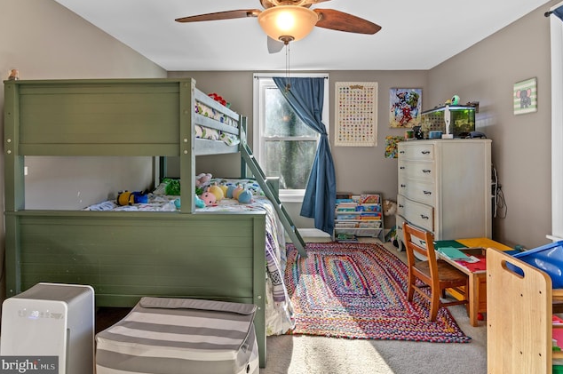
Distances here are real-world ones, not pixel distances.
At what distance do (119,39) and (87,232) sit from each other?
2239mm

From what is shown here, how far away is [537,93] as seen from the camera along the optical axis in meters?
2.69

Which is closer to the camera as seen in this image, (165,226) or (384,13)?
(165,226)

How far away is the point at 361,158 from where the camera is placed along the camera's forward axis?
4.75 meters

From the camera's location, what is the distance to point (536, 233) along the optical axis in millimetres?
2783

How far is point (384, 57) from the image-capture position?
4035 mm

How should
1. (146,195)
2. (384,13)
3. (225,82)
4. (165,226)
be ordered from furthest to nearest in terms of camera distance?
(225,82) → (146,195) → (384,13) → (165,226)

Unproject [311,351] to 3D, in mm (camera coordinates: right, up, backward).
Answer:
(175, -967, -2113)

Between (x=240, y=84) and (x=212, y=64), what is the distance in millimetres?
479

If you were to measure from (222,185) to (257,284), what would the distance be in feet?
7.86

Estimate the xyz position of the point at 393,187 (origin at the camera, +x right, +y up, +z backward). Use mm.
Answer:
(1491, -12, -4766)

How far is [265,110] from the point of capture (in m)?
4.82

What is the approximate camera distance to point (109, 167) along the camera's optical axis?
11.0 feet

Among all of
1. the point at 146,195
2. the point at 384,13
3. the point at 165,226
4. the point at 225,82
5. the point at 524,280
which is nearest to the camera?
the point at 524,280

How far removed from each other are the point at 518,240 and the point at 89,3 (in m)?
3.82

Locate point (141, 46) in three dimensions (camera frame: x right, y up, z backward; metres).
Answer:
(-1.41, 1.41, -3.62)

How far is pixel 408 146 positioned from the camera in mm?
3797

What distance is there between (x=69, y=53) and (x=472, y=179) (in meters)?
3.46

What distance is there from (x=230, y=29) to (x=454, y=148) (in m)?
2.22

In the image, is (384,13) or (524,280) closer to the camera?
(524,280)

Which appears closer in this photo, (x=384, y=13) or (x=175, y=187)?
(x=384, y=13)

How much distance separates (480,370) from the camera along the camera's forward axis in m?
1.92

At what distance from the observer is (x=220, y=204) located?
3.49m
